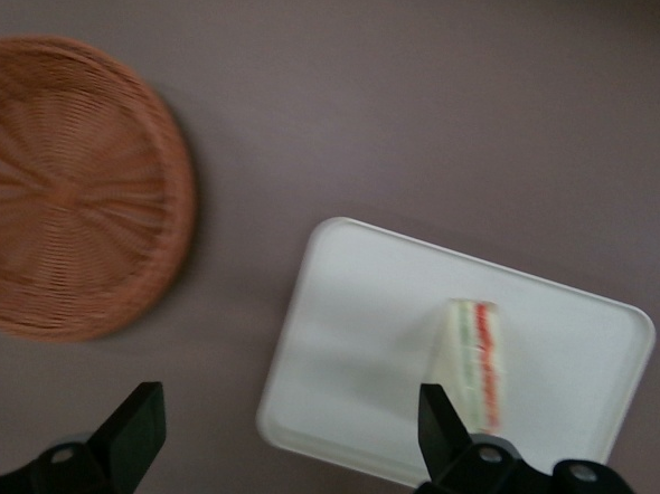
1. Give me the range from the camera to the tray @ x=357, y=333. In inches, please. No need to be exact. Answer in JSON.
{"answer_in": 18}
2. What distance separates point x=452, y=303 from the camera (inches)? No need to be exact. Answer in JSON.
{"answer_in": 18}
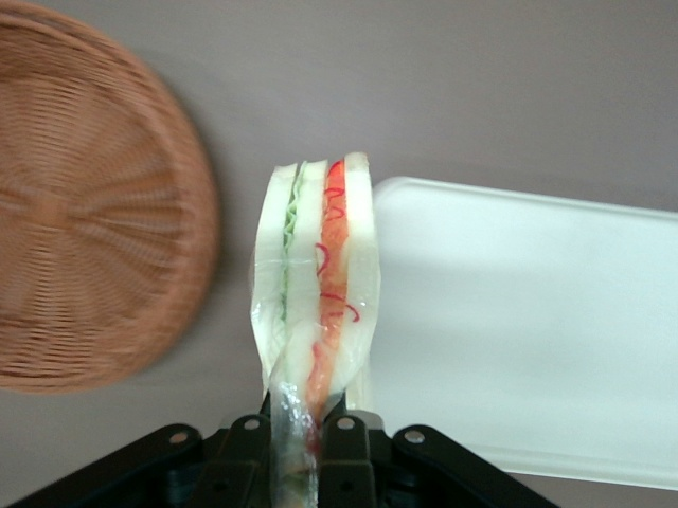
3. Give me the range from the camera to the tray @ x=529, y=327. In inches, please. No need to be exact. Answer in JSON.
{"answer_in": 15}
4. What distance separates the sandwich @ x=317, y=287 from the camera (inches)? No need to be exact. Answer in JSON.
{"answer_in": 6}
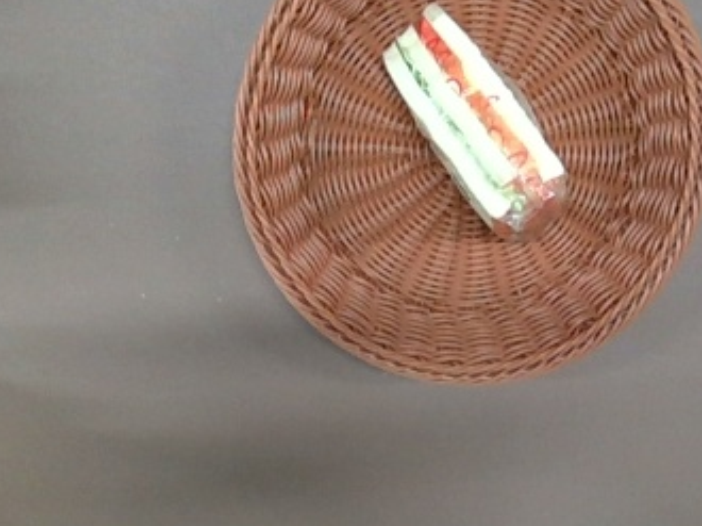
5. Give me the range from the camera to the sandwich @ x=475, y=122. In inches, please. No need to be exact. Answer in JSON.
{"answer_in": 18}
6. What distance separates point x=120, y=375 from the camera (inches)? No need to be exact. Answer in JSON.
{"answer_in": 24}
